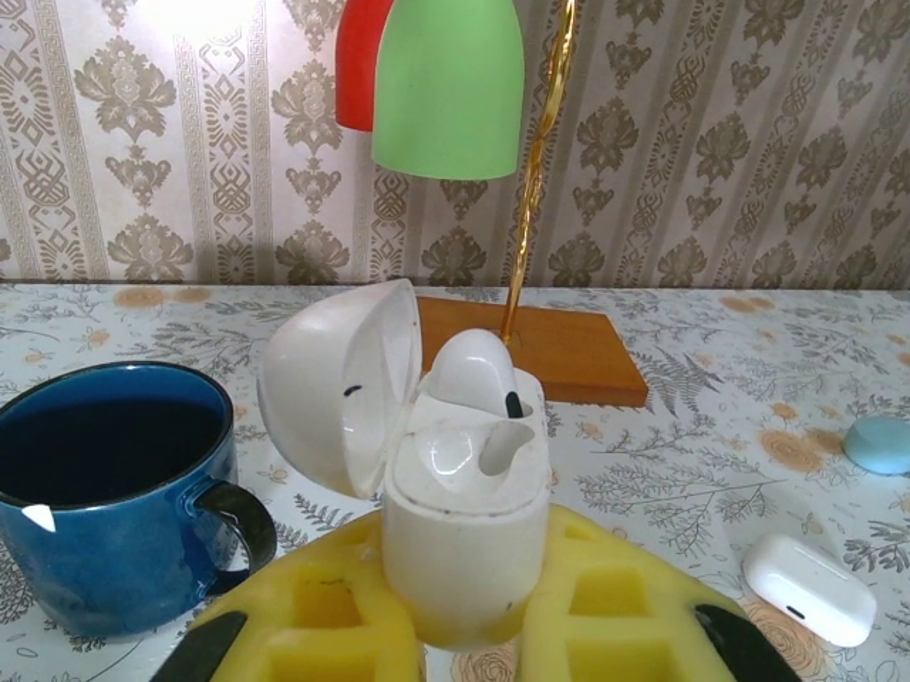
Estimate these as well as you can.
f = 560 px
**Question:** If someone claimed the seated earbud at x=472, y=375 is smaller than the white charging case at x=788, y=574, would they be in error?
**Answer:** No.

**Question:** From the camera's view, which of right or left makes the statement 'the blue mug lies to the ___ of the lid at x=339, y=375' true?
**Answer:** Left.

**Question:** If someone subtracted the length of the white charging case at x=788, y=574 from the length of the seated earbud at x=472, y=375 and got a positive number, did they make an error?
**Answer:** Yes.

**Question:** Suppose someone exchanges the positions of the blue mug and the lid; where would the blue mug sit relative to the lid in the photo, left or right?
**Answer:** Right.

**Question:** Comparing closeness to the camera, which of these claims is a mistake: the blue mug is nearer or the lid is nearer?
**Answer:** The blue mug is nearer.

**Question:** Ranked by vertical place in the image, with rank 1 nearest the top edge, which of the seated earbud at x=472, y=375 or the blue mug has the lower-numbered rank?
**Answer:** The seated earbud.

